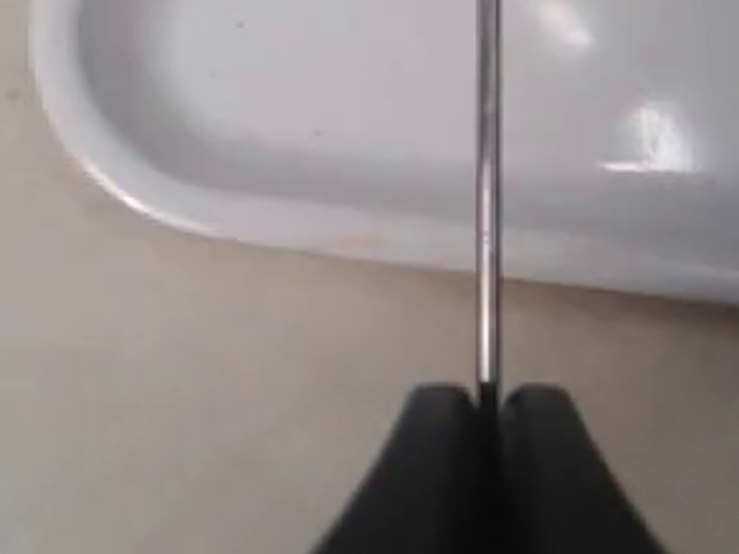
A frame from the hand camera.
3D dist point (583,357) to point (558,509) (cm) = 9
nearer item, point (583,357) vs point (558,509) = point (558,509)
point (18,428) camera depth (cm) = 18
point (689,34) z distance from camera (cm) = 19
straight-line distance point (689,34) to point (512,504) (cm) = 12
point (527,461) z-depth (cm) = 10
